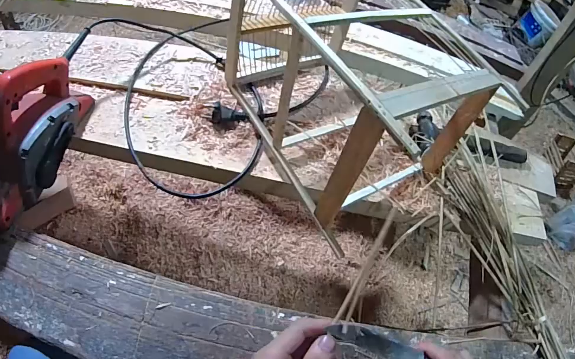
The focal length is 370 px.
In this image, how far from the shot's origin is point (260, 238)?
0.897 m

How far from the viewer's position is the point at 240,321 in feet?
1.280

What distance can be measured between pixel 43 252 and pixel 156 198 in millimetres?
465

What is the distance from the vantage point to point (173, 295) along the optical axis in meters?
0.393

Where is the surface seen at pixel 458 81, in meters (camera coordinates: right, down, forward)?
(0.179, -0.106, 0.347)

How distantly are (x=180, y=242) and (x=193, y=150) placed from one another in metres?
0.374

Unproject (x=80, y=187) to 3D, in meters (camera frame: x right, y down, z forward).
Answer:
(-0.549, 0.015, 0.852)

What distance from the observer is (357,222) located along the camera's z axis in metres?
0.977

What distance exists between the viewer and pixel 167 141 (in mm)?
528

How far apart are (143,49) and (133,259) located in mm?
465

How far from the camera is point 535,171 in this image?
63.8cm

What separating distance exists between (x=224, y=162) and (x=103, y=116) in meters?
0.224

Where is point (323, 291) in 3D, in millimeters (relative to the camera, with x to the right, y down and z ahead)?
(84, 273, 857)

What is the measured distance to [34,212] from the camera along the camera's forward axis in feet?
2.538

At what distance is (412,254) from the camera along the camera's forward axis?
1.052 meters

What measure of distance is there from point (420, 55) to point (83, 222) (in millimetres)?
900

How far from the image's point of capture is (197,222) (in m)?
0.856
